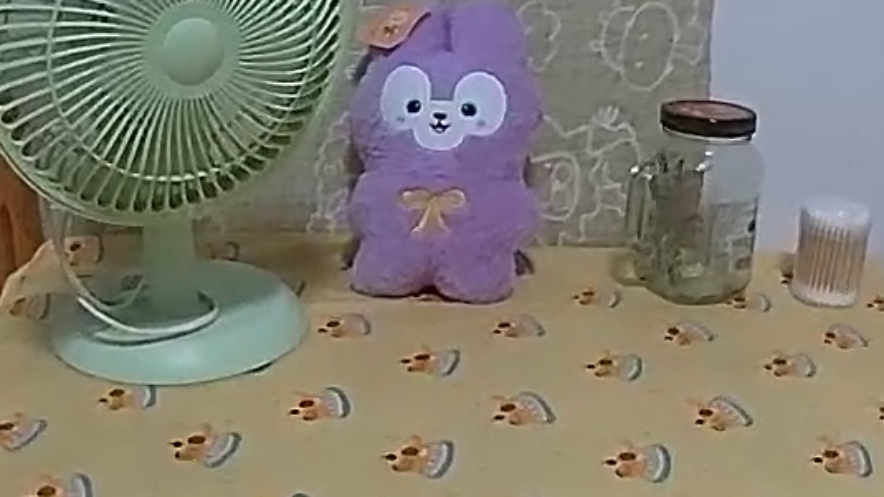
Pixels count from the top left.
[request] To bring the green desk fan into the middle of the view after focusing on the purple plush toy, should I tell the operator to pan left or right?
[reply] Left.
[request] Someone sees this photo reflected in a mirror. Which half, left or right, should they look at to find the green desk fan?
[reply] Right.
